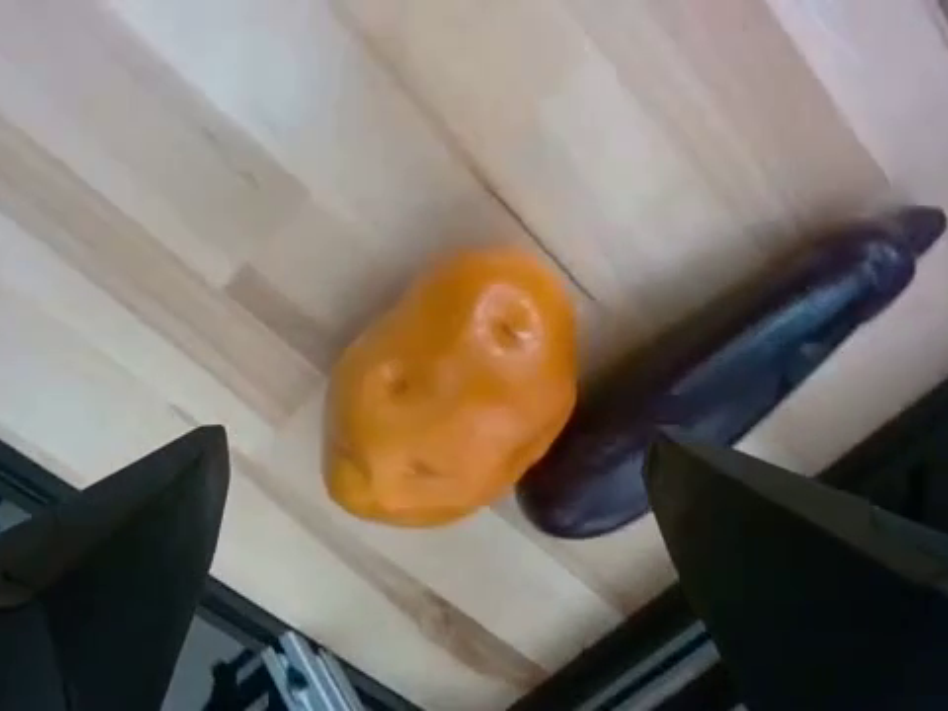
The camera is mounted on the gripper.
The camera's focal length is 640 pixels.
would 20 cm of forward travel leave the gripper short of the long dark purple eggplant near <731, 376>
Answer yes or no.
No

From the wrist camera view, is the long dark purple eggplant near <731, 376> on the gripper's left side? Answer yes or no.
No

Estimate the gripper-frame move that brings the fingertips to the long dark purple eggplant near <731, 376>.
9.6 cm to the right; 2.2 cm down; 9.0 cm forward

